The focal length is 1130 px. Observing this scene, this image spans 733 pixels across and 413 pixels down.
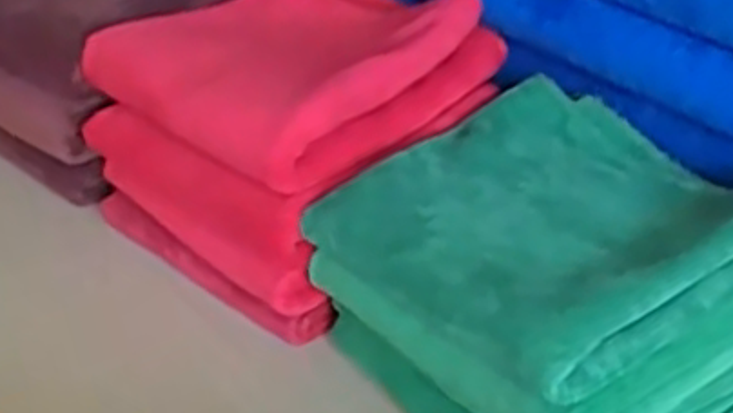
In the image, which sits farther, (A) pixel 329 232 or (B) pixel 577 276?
(A) pixel 329 232

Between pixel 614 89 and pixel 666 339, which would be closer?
pixel 666 339

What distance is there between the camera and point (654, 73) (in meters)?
0.558

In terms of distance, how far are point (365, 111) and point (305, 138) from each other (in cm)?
4.3

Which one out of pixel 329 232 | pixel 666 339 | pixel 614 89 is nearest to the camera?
pixel 666 339

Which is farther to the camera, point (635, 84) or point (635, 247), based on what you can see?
point (635, 84)

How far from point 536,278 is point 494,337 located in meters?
0.035

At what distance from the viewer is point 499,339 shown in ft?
1.417

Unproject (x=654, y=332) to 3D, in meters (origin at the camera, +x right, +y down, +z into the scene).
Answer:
(0.111, 0.049, 0.447)

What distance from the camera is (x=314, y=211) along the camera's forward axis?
515mm

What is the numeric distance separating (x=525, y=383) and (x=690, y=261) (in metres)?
0.088

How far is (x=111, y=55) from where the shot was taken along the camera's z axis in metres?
0.615

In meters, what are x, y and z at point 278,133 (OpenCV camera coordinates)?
(-0.041, -0.034, 0.523)

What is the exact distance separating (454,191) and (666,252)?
94 millimetres

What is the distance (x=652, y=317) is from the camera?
44.7cm

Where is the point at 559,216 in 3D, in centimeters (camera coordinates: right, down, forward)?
(8.3, 0.5, 50.2)

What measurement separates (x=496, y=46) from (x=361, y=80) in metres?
0.090

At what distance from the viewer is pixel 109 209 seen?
647 millimetres

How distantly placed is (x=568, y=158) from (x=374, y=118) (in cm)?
9.5

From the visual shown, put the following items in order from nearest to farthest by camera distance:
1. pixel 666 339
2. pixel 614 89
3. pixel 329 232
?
1. pixel 666 339
2. pixel 329 232
3. pixel 614 89

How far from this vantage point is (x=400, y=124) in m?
0.573

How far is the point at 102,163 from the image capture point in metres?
0.638

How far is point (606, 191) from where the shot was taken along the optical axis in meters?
0.528
